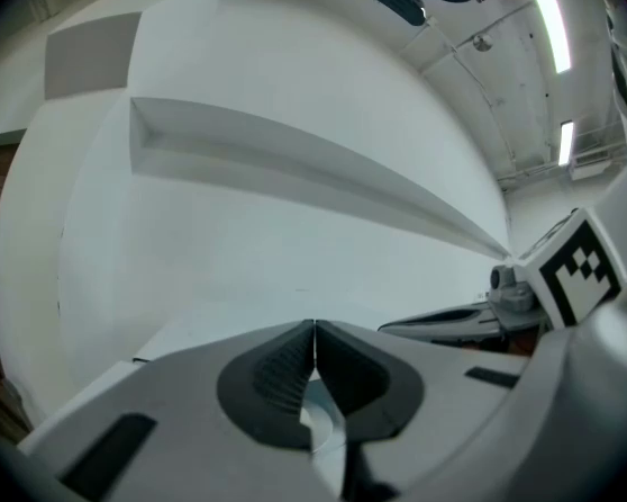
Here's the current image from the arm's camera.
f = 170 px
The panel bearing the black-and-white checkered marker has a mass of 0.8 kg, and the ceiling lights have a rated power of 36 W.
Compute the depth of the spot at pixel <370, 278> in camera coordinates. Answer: 0.657 m
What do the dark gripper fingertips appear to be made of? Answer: The dark gripper fingertips appear to be made of rubber or a similar flexible plastic.
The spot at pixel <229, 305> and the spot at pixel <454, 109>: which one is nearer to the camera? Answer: the spot at pixel <229, 305>
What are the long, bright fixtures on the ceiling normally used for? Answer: Lighting the room
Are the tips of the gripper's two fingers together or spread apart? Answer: The tips of the gripper's two fingers are together.
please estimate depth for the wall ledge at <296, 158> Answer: 0.533 m
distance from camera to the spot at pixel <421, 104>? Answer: 0.831 m
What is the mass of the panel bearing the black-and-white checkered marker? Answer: The mass of the panel bearing the black-and-white checkered marker is 0.8 kg.
